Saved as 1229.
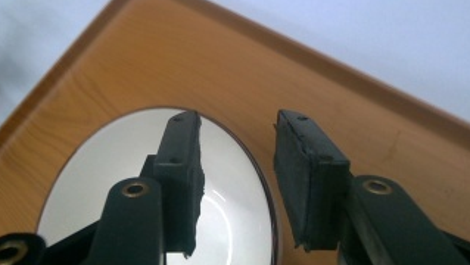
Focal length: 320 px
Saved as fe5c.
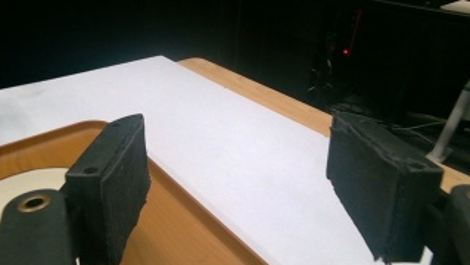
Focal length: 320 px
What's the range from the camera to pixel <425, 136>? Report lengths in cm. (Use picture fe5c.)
180.0 centimeters.

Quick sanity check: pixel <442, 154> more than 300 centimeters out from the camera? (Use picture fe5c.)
No.

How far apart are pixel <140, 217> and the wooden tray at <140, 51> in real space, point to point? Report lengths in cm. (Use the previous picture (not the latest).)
22.0 centimeters.

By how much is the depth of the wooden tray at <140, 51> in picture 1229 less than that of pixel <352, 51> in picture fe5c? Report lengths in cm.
176.7 centimeters.

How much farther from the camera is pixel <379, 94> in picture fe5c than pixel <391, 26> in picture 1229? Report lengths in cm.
159.8 centimeters.

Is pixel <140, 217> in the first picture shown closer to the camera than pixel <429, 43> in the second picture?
Yes.

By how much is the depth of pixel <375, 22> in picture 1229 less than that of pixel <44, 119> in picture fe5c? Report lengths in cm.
21.7 centimeters.

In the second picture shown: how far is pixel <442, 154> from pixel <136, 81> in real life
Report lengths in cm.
159.0 centimeters.

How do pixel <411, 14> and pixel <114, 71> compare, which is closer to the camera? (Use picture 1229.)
Pixel <411, 14>.

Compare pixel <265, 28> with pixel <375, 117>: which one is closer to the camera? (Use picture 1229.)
Pixel <375, 117>.

